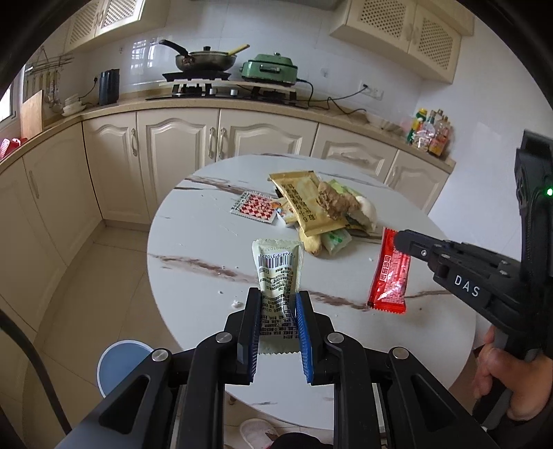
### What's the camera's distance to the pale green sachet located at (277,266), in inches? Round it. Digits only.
5

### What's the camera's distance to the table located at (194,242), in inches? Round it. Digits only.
11

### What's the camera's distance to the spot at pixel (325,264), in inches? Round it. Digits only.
11

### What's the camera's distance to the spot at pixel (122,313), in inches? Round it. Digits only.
30

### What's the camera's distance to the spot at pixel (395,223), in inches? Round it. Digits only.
16

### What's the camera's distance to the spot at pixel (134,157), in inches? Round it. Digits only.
32

